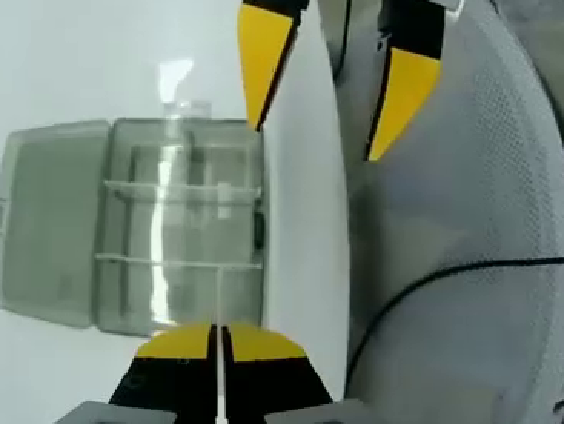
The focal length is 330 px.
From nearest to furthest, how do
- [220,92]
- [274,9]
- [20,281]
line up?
[274,9], [20,281], [220,92]

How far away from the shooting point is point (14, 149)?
21.9cm

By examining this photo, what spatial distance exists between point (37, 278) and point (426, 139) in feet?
1.130

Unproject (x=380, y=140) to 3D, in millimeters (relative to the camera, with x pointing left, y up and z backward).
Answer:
(-43, 29, -132)

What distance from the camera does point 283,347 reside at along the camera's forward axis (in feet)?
0.303

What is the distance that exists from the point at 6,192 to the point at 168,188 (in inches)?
6.05

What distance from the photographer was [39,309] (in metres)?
0.198

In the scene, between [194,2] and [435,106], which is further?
[194,2]

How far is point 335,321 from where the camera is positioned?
269 mm

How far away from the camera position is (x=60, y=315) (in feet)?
0.651

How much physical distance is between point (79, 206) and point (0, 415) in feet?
0.816

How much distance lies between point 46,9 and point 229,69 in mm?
262

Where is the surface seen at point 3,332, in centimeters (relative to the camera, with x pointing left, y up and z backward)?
(24.9, -12.4, -20.6)

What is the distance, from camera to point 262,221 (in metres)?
0.232

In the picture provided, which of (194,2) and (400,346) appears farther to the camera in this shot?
(194,2)

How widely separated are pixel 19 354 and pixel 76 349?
0.066 metres

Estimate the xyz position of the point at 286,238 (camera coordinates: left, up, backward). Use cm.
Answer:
(-0.4, -2.2, -27.4)

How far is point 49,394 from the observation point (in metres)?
0.207

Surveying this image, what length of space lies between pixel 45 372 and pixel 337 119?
365 millimetres

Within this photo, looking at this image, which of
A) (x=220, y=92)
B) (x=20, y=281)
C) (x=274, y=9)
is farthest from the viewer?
(x=220, y=92)

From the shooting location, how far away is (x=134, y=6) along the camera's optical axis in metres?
0.288

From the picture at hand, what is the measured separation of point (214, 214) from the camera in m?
0.265
